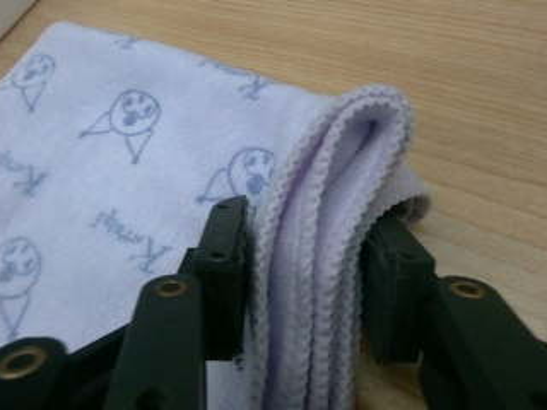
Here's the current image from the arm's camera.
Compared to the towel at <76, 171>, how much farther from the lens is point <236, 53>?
~4.4 cm.
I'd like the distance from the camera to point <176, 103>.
~11.7 cm.
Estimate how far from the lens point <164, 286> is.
~6.5 cm.
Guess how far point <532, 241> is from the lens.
~10.2 cm.
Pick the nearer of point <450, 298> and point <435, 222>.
Point <450, 298>.
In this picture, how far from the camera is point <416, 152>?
~12.2 cm.
